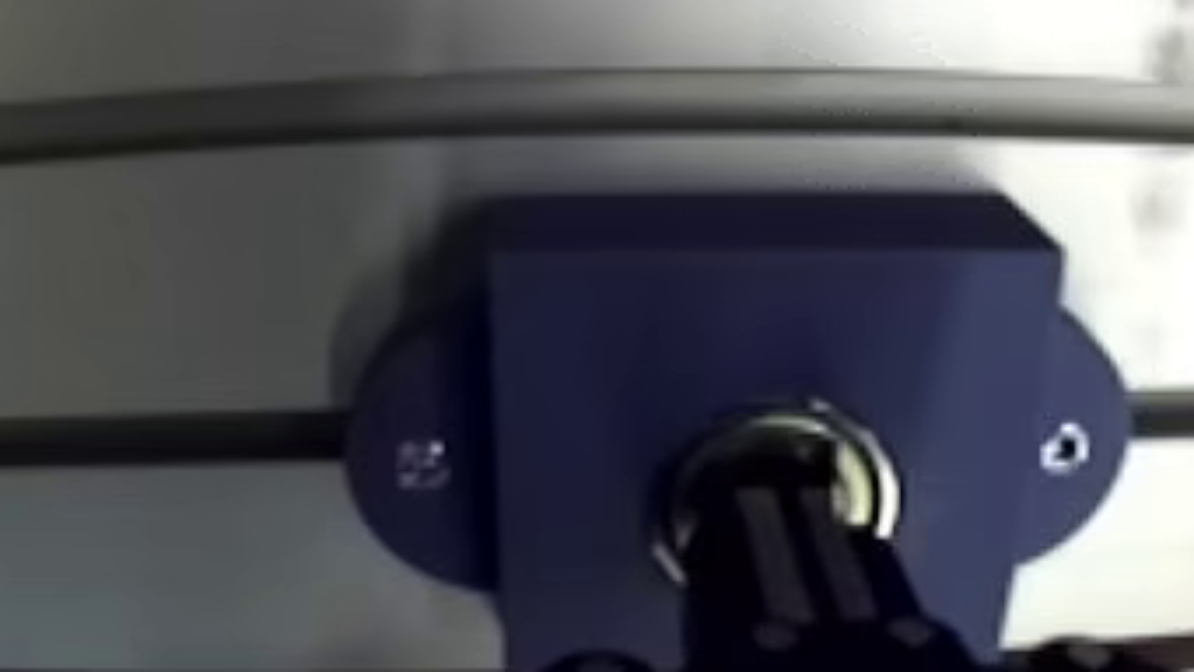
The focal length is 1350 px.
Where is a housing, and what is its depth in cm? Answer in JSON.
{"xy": [607, 372], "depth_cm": 17.2}
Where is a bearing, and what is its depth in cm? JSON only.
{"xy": [859, 453], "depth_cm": 17.6}
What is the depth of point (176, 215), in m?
0.186
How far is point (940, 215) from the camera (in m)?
0.176
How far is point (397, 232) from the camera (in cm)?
18.8
